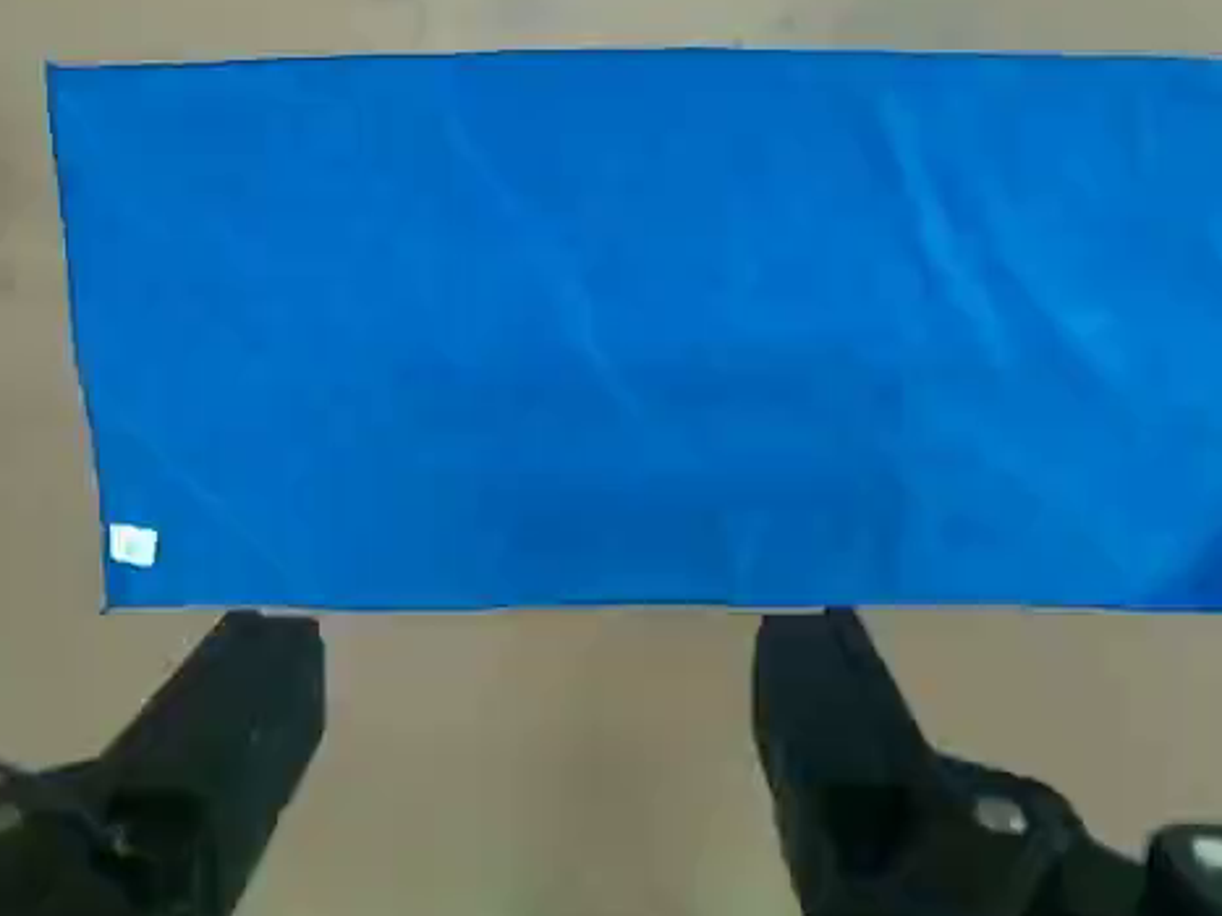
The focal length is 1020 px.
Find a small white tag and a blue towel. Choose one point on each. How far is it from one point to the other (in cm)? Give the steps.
Small white tag: pixel (134, 548), depth ≈ 64.4 cm
Blue towel: pixel (488, 328), depth ≈ 61.7 cm
Offset across the image ≈ 27.0 cm
Depth offset = 64.4 − 61.7 = 2.7 cm
Straight-line distance = √(offset across the image² + depth offset²) = √(27.0² + 2.7²) = 27.1 cm
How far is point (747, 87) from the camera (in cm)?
59.6
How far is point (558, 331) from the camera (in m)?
0.617
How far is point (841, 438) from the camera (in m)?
0.625
